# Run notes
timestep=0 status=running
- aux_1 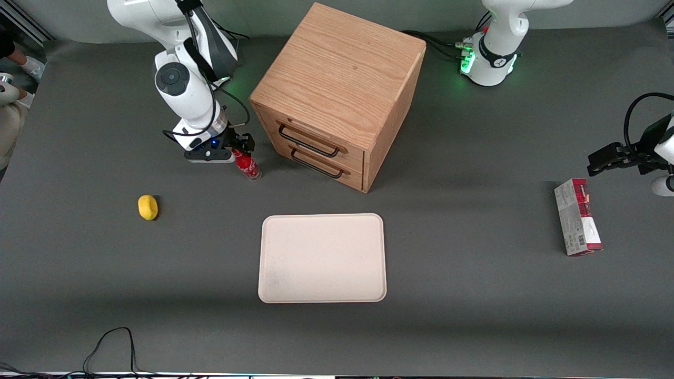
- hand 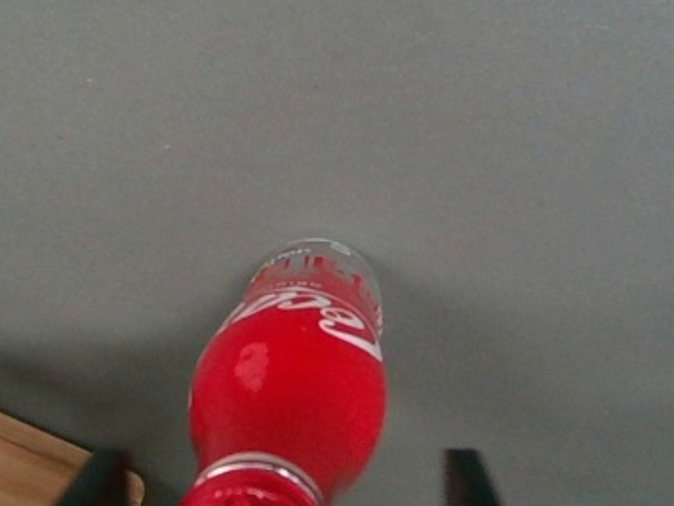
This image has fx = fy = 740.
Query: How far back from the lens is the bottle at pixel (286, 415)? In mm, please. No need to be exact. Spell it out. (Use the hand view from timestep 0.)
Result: one hundred fifty-two millimetres
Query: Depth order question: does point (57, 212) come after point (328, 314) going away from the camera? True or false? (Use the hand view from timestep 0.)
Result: true
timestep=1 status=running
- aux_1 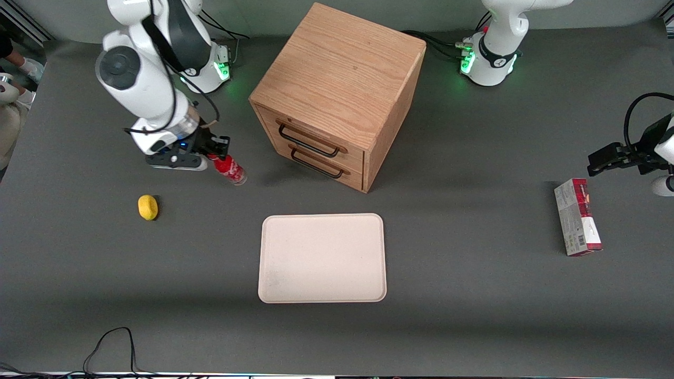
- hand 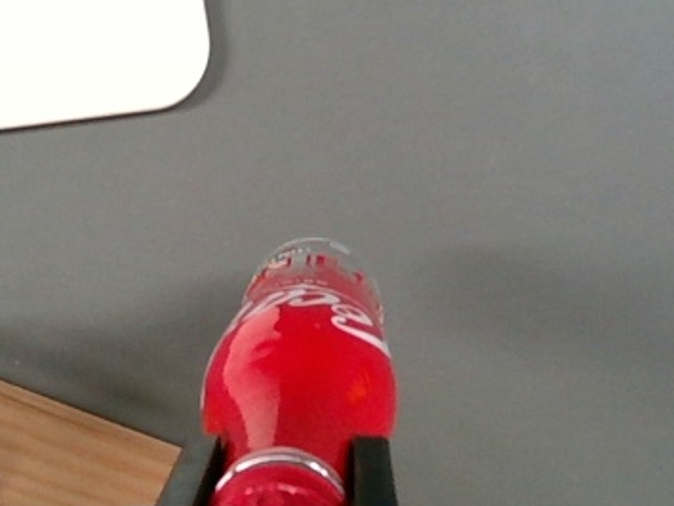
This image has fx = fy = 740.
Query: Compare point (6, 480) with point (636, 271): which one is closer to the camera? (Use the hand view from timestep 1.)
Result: point (6, 480)
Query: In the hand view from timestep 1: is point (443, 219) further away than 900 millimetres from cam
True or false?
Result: false
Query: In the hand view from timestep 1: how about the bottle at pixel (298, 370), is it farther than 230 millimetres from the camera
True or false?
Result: false
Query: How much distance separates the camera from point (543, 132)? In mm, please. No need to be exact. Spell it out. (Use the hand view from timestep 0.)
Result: two hundred eighty-five millimetres
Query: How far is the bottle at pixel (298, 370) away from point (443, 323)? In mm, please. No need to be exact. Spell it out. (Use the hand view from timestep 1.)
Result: two hundred ninety-three millimetres
